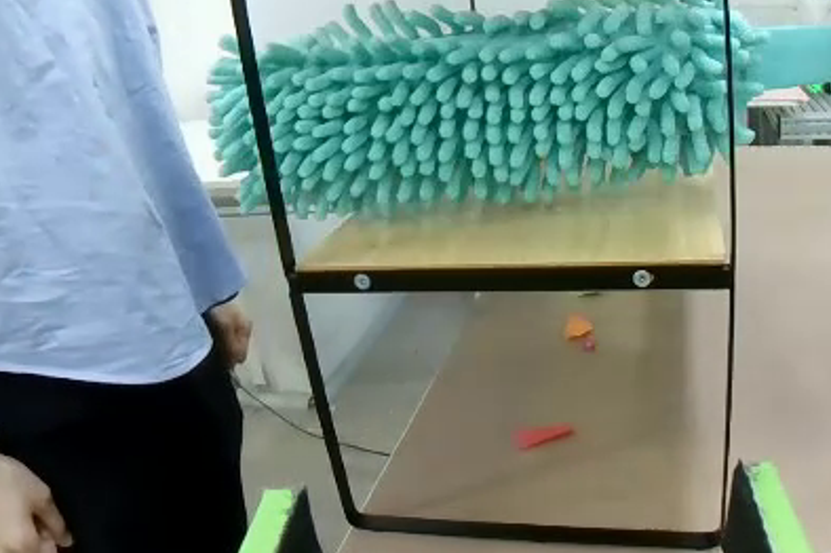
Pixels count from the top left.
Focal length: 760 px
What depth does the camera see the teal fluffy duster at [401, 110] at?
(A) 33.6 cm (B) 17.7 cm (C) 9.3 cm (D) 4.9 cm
(A) 33.6 cm
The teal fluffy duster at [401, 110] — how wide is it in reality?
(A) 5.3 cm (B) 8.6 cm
(B) 8.6 cm
